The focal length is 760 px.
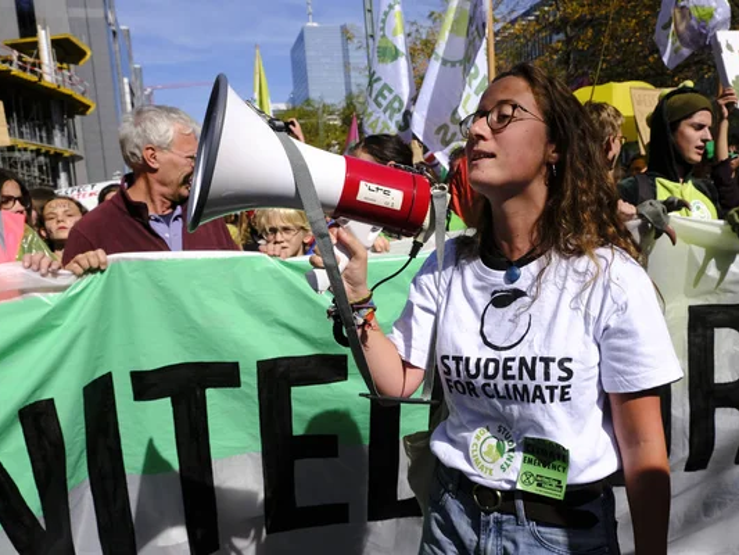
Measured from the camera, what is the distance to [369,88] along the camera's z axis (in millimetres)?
5982

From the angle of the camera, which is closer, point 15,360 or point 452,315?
point 452,315

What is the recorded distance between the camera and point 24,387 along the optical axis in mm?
2276

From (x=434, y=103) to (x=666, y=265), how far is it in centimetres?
312

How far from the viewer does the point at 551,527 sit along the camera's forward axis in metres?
1.52

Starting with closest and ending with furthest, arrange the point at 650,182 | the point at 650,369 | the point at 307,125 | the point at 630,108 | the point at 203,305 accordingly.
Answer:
the point at 650,369 → the point at 203,305 → the point at 650,182 → the point at 630,108 → the point at 307,125

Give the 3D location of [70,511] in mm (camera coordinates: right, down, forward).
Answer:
(-927, 723, 2356)

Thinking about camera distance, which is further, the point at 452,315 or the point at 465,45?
the point at 465,45

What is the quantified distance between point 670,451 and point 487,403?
4.77 feet

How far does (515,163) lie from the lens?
1.57 meters

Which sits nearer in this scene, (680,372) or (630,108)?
(680,372)

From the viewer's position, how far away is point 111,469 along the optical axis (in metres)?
2.44

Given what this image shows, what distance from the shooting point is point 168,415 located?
2.50m

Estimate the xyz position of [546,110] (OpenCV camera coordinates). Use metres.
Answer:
(0.38, -0.35, 1.59)

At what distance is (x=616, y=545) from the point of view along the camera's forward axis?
1600mm

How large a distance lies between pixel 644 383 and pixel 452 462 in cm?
43

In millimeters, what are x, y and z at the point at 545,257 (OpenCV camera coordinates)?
(371, -42, 1584)

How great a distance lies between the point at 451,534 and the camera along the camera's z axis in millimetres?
1634

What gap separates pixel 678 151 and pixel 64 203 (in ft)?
13.0

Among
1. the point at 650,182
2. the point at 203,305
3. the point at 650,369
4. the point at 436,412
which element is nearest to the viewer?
the point at 650,369

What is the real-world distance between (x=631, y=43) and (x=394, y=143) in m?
15.0

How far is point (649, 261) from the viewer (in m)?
2.62

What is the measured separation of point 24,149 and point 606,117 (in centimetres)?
3778
